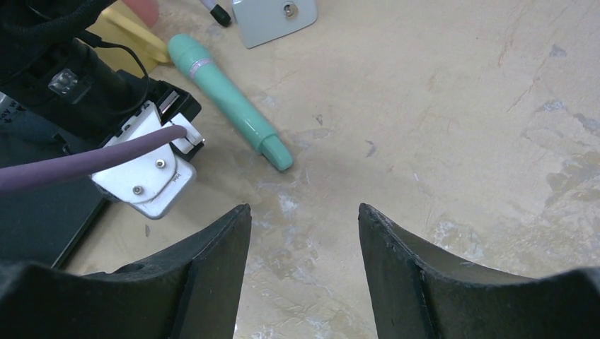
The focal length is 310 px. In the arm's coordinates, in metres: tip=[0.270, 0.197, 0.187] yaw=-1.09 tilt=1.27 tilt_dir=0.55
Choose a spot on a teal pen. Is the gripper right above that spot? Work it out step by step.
Teal pen: pixel (190, 54)
Spot straight below the gripper: (337, 276)
Error right in the picture ≈ -0.162 m
Error up in the picture ≈ 0.254 m
Picture right, in the arm's axes = (cos(yaw), sin(yaw)) = (cos(-1.09), sin(-1.09)) = (0.462, -0.887)
Picture up, in the arm's axes = (-sin(yaw), cos(yaw)) = (0.887, 0.462)
Move = error right × picture right + error up × picture up = -0.162 × (0.462, -0.887) + 0.254 × (0.887, 0.462) = (0.150, 0.261) m
New position = tip + move = (0.270, 0.197) + (0.150, 0.261) = (0.420, 0.458) m
Distance to move = √(0.150² + 0.261²) = 0.301 m
Lined up (within 0.02 m)? 0.301 ≥ 0.02, so no
